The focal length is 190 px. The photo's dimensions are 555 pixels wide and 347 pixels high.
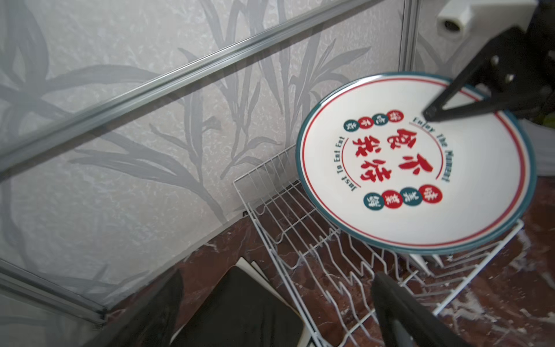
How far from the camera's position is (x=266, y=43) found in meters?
0.441

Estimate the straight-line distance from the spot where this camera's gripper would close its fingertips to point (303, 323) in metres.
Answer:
0.307

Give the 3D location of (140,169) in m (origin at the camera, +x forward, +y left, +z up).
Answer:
(0.454, 0.317, 0.007)

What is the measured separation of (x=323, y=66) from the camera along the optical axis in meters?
0.583

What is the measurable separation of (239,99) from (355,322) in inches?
20.04

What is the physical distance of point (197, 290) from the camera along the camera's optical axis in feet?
1.554

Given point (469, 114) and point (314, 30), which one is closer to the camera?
point (469, 114)

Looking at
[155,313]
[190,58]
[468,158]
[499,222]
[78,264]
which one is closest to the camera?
[155,313]

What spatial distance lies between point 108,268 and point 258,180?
1.473ft

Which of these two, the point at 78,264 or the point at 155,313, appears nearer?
the point at 155,313

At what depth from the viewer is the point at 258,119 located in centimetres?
54.9

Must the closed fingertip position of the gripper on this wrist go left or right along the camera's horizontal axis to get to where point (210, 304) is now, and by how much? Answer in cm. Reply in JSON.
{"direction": "left", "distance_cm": 13.4}

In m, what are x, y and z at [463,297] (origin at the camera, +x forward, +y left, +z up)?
(0.328, -0.315, -0.197)

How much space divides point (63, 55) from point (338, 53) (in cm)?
62.7

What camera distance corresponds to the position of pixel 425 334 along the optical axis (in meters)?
0.061

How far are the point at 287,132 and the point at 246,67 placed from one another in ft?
0.705

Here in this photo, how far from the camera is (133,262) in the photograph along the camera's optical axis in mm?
533

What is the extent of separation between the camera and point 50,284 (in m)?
0.446

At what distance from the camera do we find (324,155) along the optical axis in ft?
0.728

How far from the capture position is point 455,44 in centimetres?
58.7

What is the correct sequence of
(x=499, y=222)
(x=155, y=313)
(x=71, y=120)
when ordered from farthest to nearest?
(x=71, y=120)
(x=499, y=222)
(x=155, y=313)

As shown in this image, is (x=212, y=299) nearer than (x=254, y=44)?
Yes

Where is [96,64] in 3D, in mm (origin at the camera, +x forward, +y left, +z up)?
(350, 326, 182)

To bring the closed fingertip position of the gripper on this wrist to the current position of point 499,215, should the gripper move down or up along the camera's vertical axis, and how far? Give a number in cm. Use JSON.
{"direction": "up", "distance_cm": 1.9}

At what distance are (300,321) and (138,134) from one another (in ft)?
1.553

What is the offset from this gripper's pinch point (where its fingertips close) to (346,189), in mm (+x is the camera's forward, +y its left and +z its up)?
(103, -72, 35)

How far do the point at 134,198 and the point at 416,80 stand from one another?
0.587 metres
